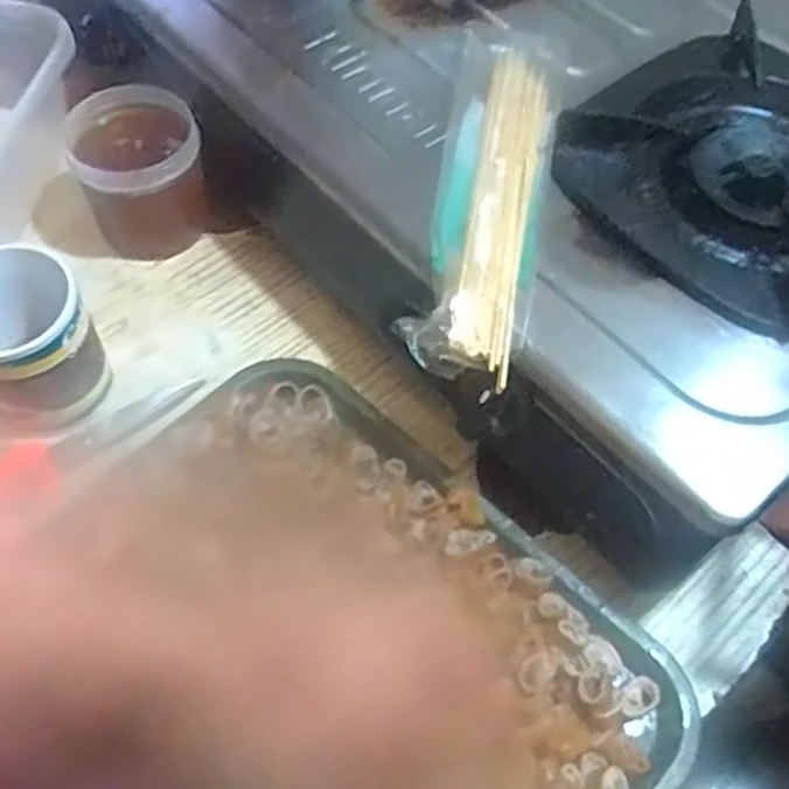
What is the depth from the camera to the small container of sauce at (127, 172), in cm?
59.8
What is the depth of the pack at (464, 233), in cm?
48.8
